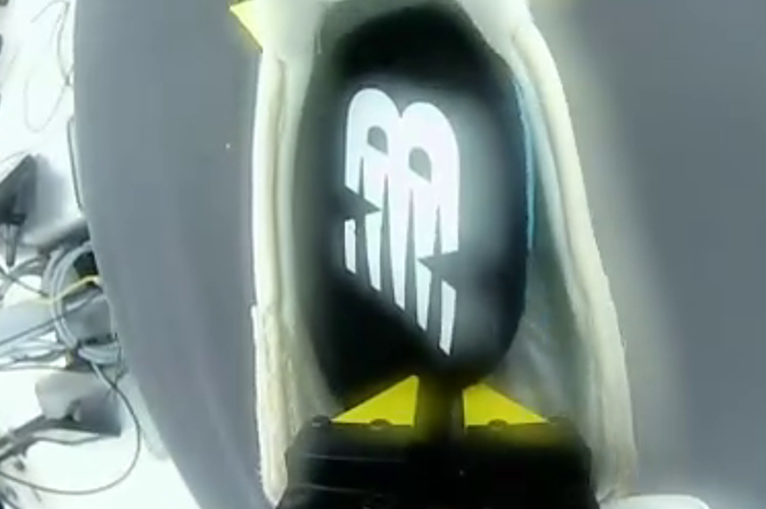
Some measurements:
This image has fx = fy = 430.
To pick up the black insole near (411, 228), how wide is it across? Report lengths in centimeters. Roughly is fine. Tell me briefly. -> From the image, the width of the black insole near (411, 228) is estimated at 6 cm.
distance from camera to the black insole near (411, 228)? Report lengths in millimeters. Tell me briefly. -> The estimated depth of the black insole near (411, 228) from the camera is 104 mm.
